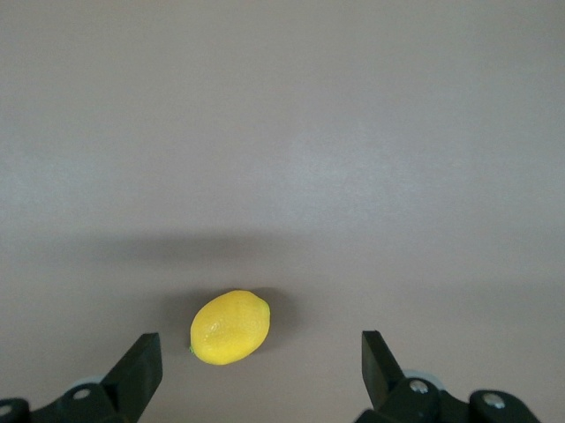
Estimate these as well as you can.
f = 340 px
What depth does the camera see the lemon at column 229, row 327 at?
Roughly 32.1 centimeters.
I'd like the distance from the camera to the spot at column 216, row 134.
Looks like 37.5 centimeters.
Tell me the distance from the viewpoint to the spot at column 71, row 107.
It's roughly 37.4 centimeters from the lens.
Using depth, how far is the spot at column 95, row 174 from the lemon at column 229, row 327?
Straight line: 22.4 centimeters.
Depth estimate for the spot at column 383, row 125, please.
I'd say 37.5 centimeters.
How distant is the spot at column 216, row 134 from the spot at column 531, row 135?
~34.7 centimeters
